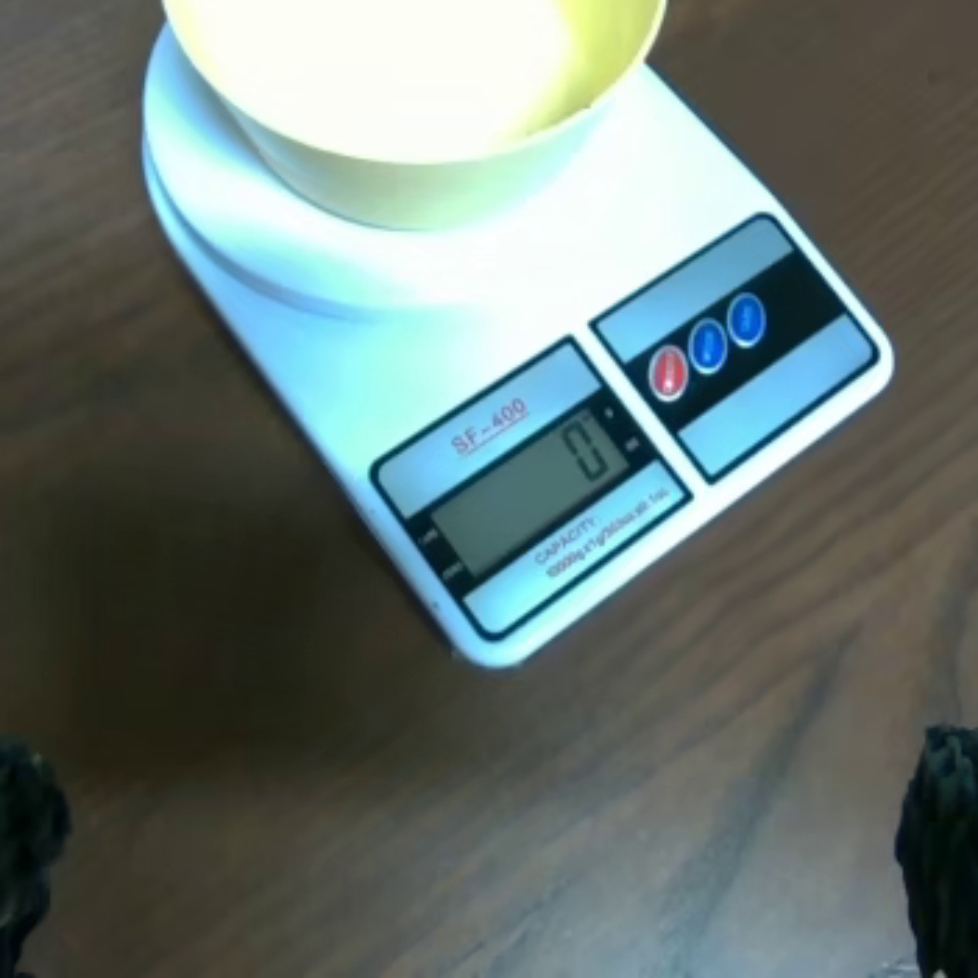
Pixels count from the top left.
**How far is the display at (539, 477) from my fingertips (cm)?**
14.6 centimeters

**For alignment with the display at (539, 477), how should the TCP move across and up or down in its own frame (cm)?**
right by 1.4 centimeters; down by 3.2 centimeters

